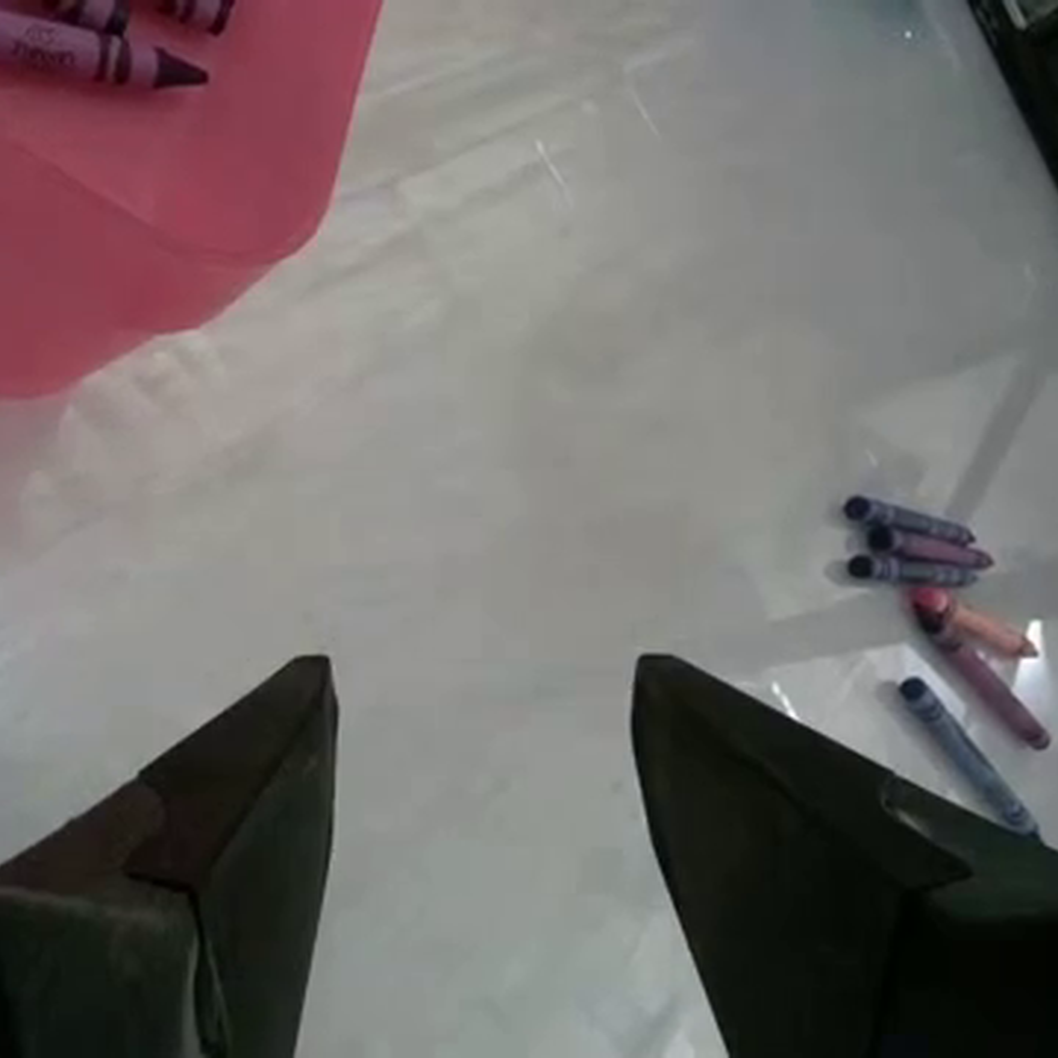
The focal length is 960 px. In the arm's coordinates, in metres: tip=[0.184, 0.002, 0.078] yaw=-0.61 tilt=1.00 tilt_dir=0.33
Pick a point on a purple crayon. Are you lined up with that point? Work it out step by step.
Purple crayon: at (45, 54)
Going straight down, the gripper lands at: (162, 778)
Gap right in the image ≈ -0.043 m
Gap up in the image ≈ 0.129 m
Image right, in the arm's axes = (cos(yaw), sin(yaw)) = (cos(-0.61), sin(-0.61)) = (0.820, -0.573)
Image up, in the arm's axes = (-sin(yaw), cos(yaw)) = (0.573, 0.820)
Move = gap right × image right + gap up × image up = -0.043 × (0.820, -0.573) + 0.129 × (0.573, 0.820) = (0.039, 0.130) m
Goal = tip + move = (0.184, 0.002) + (0.039, 0.130) = (0.223, 0.132) m
Distance to move = √(0.039² + 0.130²) = 0.136 m
Lined up (within 0.02 m)? 0.136 ≥ 0.02, so no
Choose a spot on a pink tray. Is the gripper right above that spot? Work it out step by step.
Pink tray: at (7, 218)
Going straight down, the gripper lands at: (162, 778)
Gap right in the image ≈ -0.055 m
Gap up in the image ≈ 0.056 m
Image right, in the arm's axes = (cos(yaw), sin(yaw)) = (cos(-0.61), sin(-0.61)) = (0.820, -0.573)
Image up, in the arm's axes = (-sin(yaw), cos(yaw)) = (0.573, 0.820)
Move = gap right × image right + gap up × image up = -0.055 × (0.820, -0.573) + 0.056 × (0.573, 0.820) = (-0.013, 0.077) m
Goal = tip + move = (0.184, 0.002) + (-0.013, 0.077) = (0.171, 0.079) m
Distance to move = √((-0.013)² + 0.077²) = 0.078 m
Lined up (within 0.02 m)? 0.078 ≥ 0.02, so no
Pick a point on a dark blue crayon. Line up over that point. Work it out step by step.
Dark blue crayon: at (874, 568)
Going straight down, the gripper lands at: (162, 778)
Gap right in the image ≈ 0.273 m
Gap up in the image ≈ 0.102 m
Image right, in the arm's axes = (cos(yaw), sin(yaw)) = (cos(-0.61), sin(-0.61)) = (0.820, -0.573)
Image up, in the arm's axes = (-sin(yaw), cos(yaw)) = (0.573, 0.820)
Move = gap right × image right + gap up × image up = 0.273 × (0.820, -0.573) + 0.102 × (0.573, 0.820) = (0.282, -0.073) m
Goal = tip + move = (0.184, 0.002) + (0.282, -0.073) = (0.466, -0.071) m
Distance to move = √(0.282² + (-0.073)²) = 0.291 m
Lined up before the move (within 0.02 m)? 0.291 ≥ 0.02, so no
